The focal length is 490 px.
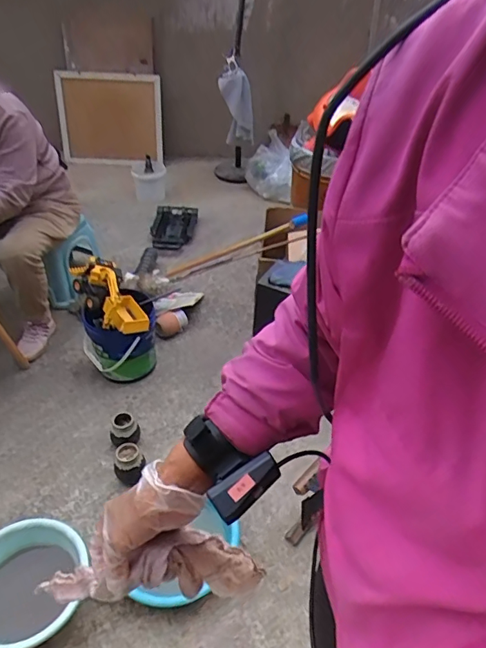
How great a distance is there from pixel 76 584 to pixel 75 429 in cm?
119.8

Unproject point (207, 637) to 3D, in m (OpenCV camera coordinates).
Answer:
(-0.086, 0.769, 1.210)

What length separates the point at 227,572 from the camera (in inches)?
22.98

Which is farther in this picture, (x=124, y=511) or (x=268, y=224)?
(x=268, y=224)

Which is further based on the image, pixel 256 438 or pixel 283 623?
pixel 283 623

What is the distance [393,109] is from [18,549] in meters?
1.415

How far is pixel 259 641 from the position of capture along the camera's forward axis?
121.4 cm

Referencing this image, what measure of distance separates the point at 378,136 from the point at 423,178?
34mm

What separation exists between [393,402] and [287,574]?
51.06 inches

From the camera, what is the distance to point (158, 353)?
200.4 cm

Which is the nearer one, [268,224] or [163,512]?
[163,512]

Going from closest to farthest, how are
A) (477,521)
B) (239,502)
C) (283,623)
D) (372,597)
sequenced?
(477,521), (372,597), (239,502), (283,623)

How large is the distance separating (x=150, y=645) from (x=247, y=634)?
9.44 inches

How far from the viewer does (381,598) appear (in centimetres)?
25.7

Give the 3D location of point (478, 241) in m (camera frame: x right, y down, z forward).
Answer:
(0.082, -0.029, 0.171)

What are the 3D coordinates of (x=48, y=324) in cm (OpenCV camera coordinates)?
(-83.5, 0.4, 211.8)

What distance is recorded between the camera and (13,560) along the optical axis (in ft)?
4.133

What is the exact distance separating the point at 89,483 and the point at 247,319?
3.125ft

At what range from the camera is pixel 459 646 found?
22.2cm

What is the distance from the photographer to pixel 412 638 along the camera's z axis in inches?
9.51

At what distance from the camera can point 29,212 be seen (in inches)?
76.01

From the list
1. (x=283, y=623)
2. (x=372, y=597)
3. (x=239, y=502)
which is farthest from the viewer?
(x=283, y=623)

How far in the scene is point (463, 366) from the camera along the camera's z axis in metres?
0.198
